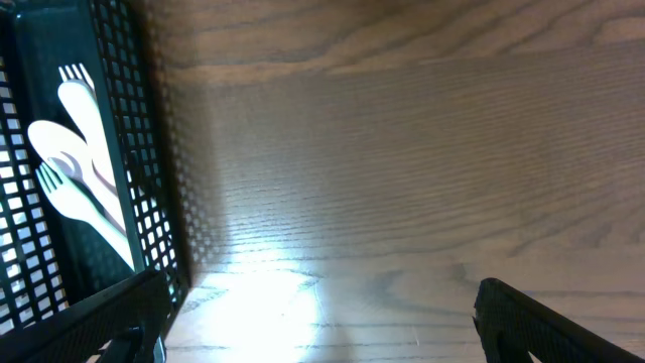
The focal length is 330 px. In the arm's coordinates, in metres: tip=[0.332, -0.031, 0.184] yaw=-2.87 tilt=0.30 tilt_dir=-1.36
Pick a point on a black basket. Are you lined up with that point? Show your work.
Black basket: pixel (61, 263)
Spot straight below the gripper: (317, 191)
Offset right in the image ≈ -0.221 m
Offset up in the image ≈ -0.061 m
Image right, in the arm's axes = (cos(yaw), sin(yaw)) = (cos(-2.87), sin(-2.87)) = (-0.963, -0.268)
Image up, in the arm's axes = (-sin(yaw), cos(yaw)) = (0.268, -0.963)
Move = offset right × image right + offset up × image up = -0.221 × (-0.963, -0.268) + (-0.061) × (0.268, -0.963) = (0.196, 0.118) m
Target = tip + move = (0.332, -0.031) + (0.196, 0.118) = (0.528, 0.087) m
Distance to move = √(0.196² + 0.118²) = 0.229 m
Lined up (within 0.02 m)? 0.229 ≥ 0.02, so no
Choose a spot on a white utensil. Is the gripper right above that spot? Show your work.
White utensil: pixel (73, 203)
Spot straight below the gripper: (317, 191)
Offset right in the image ≈ -0.196 m
Offset up in the image ≈ -0.004 m
Image right, in the arm's axes = (cos(yaw), sin(yaw)) = (cos(-2.87), sin(-2.87)) = (-0.963, -0.268)
Image up, in the arm's axes = (-sin(yaw), cos(yaw)) = (0.268, -0.963)
Move = offset right × image right + offset up × image up = -0.196 × (-0.963, -0.268) + (-0.004) × (0.268, -0.963) = (0.188, 0.056) m
Target = tip + move = (0.332, -0.031) + (0.188, 0.056) = (0.520, 0.025) m
Distance to move = √(0.188² + 0.056²) = 0.196 m
Lined up (within 0.02 m)? 0.196 ≥ 0.02, so no
